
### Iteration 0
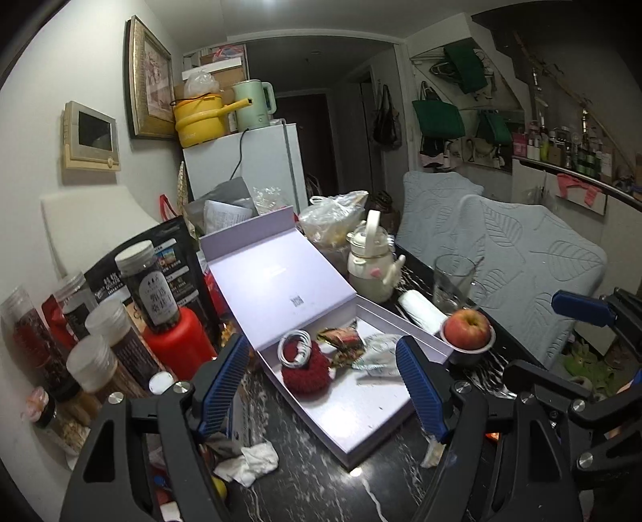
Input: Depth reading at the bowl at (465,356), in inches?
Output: 12.4
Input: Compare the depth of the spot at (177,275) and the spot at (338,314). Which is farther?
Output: spot at (338,314)

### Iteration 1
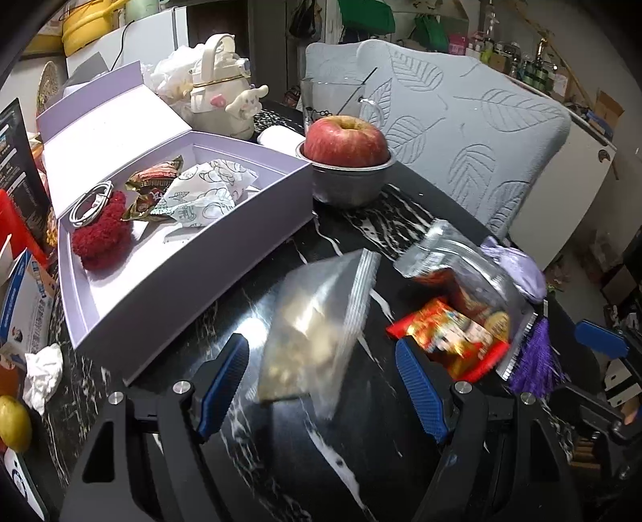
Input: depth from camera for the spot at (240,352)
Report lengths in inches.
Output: 4.0
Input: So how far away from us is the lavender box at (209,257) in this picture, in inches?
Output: 5.8
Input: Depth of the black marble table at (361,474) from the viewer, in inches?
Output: 4.0
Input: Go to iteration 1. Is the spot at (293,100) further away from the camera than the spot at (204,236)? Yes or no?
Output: yes
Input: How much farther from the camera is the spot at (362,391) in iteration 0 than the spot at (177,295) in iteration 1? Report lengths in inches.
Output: 7.9
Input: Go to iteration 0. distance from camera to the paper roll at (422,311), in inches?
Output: 17.4
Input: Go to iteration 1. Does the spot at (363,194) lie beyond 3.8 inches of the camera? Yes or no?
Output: yes
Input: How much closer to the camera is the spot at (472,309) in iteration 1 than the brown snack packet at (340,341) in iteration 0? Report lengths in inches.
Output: 9.3
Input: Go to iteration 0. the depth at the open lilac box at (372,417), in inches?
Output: 11.7
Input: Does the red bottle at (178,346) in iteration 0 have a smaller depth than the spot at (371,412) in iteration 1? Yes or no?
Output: no
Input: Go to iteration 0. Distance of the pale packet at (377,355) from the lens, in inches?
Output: 13.6
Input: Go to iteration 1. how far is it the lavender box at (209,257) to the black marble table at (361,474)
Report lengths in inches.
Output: 6.4
